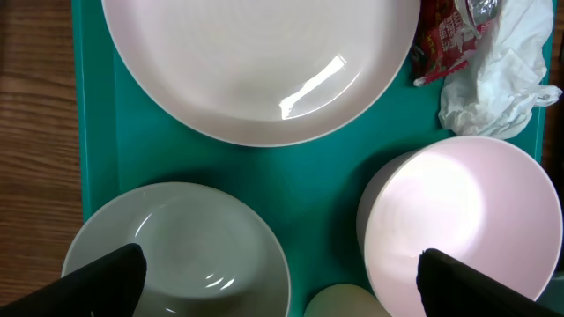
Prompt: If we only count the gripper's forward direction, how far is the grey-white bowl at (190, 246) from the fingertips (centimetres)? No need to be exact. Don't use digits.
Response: eight centimetres

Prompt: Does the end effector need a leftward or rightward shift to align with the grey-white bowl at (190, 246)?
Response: left

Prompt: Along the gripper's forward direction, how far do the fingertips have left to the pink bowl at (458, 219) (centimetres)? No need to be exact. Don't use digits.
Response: ten centimetres

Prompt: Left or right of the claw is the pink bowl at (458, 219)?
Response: right

